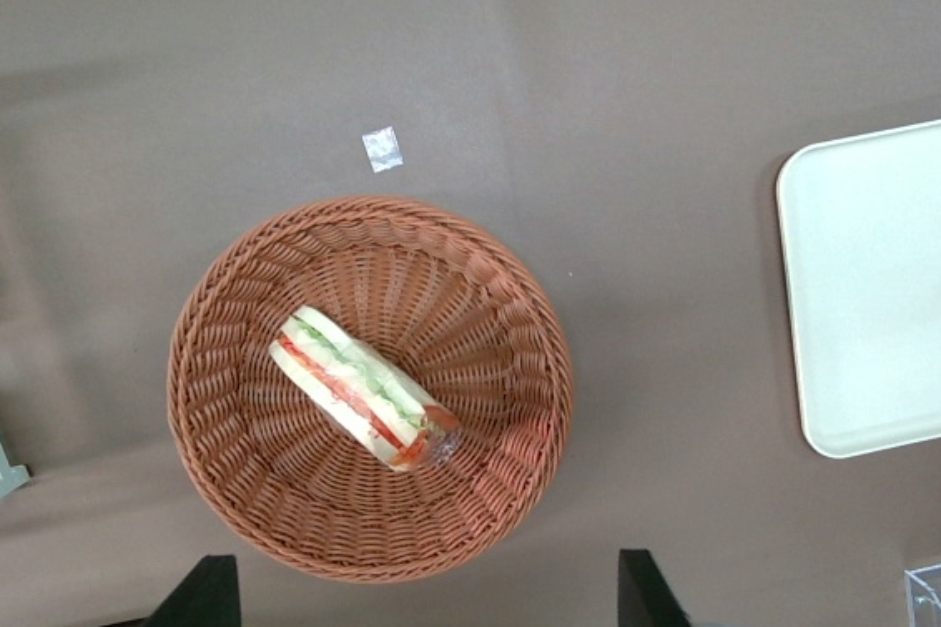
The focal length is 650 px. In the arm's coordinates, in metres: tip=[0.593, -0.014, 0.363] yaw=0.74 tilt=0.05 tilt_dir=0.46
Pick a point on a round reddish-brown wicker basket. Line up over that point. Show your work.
Round reddish-brown wicker basket: at (421, 283)
Spot straight below the gripper: (433, 313)
Offset right in the picture ≈ -0.009 m
Offset up in the picture ≈ 0.024 m
Picture right, in the arm's axes = (cos(yaw), sin(yaw)) = (cos(0.74), sin(0.74)) = (0.738, 0.674)
Picture up, in the arm's axes = (-sin(yaw), cos(yaw)) = (-0.674, 0.738)
Move = offset right × picture right + offset up × picture up = -0.009 × (0.738, 0.674) + 0.024 × (-0.674, 0.738) = (-0.023, 0.012) m
Target = tip + move = (0.593, -0.014) + (-0.023, 0.012) = (0.570, -0.002) m
Distance to move = √((-0.023)² + 0.012²) = 0.026 m
Already lined up (within 0.02 m)? 0.026 ≥ 0.02, so no
